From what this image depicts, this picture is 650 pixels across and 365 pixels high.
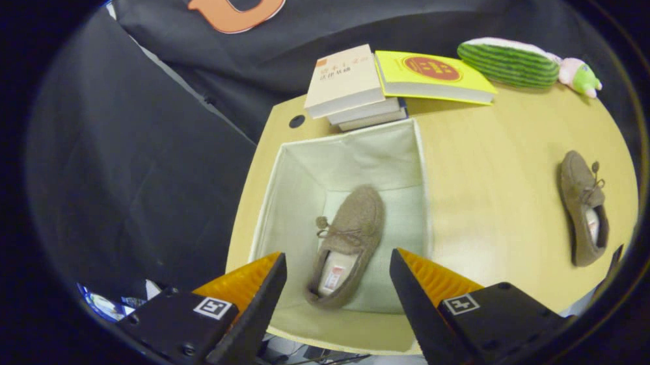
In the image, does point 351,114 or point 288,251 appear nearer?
point 288,251

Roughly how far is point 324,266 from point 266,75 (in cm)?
72.6

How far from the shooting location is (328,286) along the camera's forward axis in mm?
305

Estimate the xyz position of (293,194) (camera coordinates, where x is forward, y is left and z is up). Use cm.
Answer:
(32.0, 4.8, -2.1)

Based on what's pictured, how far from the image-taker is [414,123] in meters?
0.219

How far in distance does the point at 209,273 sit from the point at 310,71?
3.442 feet

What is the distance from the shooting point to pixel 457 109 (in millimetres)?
379

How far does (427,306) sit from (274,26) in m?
0.778

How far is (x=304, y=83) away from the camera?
2.229ft

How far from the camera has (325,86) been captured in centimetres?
42.6

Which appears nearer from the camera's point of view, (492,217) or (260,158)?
(492,217)

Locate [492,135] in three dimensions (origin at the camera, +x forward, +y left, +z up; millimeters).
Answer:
(309, -337, 103)

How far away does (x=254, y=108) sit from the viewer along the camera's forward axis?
0.811 meters

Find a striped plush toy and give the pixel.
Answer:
(511, 63)

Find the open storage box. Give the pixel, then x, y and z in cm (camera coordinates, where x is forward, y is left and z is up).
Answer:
(277,194), at (28.7, 6.6, -2.0)

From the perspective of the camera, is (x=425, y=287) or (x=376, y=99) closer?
(x=425, y=287)

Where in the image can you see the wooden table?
(498, 194)

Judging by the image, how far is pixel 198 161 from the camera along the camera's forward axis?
0.758 meters

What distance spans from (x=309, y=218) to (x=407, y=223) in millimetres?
166

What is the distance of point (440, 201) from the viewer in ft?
1.018
